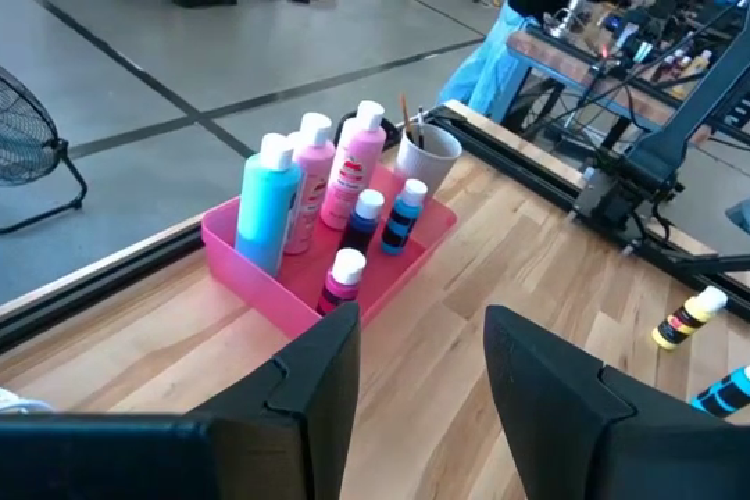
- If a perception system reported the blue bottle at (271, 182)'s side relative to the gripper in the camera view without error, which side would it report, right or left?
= left
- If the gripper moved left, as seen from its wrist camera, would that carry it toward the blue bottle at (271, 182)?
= yes
